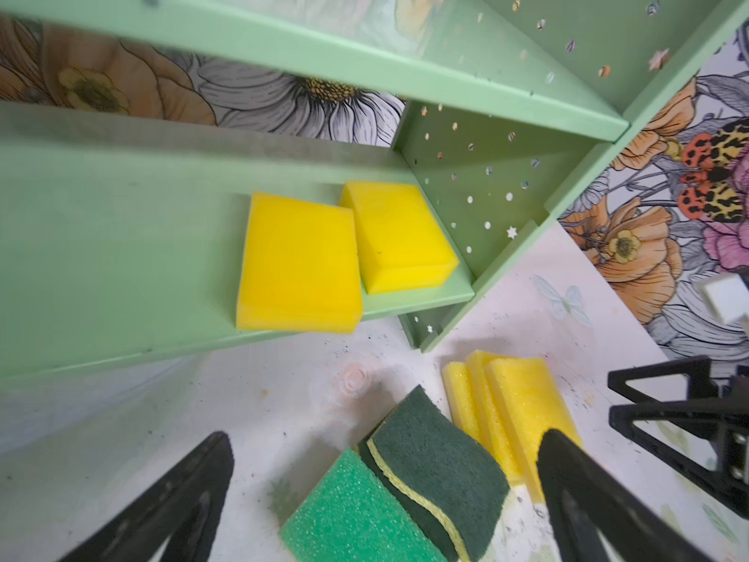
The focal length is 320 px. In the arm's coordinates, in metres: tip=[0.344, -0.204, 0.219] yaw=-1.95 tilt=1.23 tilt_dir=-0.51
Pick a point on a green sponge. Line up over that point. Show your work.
Green sponge: pixel (349, 523)
Spot straight below the gripper: (296, 523)
Error right in the picture ~ 0.036 m
Error up in the picture ~ 0.001 m
Picture right, in the arm's axes = (cos(yaw), sin(yaw)) = (cos(-1.95), sin(-1.95)) = (-0.370, -0.929)
Picture up, in the arm's axes = (-sin(yaw), cos(yaw)) = (0.929, -0.370)
Move = error right * picture right + error up * picture up = 0.036 * (-0.370, -0.929) + 0.001 * (0.929, -0.370) = (-0.012, -0.034) m
Goal = tip + move = (0.344, -0.204) + (-0.012, -0.034) = (0.332, -0.238) m
Length of the move = sqrt((-0.012)**2 + (-0.034)**2) = 0.036 m
Lined up already (within 0.02 m)? 0.036 >= 0.02, so no
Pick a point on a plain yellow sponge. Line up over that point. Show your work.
Plain yellow sponge: pixel (534, 410)
Spot straight below the gripper: (296, 523)
Error right in the picture ~ 0.205 m
Error up in the picture ~ 0.084 m
Picture right, in the arm's axes = (cos(yaw), sin(yaw)) = (cos(-1.95), sin(-1.95)) = (-0.370, -0.929)
Picture up, in the arm's axes = (-sin(yaw), cos(yaw)) = (0.929, -0.370)
Move = error right * picture right + error up * picture up = 0.205 * (-0.370, -0.929) + 0.084 * (0.929, -0.370) = (0.002, -0.222) m
Goal = tip + move = (0.344, -0.204) + (0.002, -0.222) = (0.346, -0.426) m
Length of the move = sqrt(0.002**2 + (-0.222)**2) = 0.222 m
Lined up already (within 0.02 m)? 0.222 >= 0.02, so no
